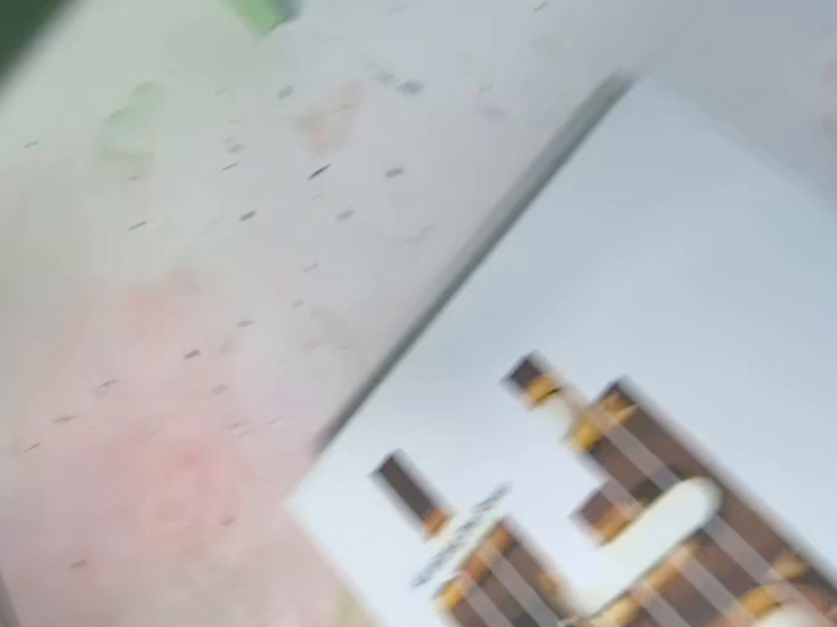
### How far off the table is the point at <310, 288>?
0.000 metres

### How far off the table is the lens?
0.257 metres

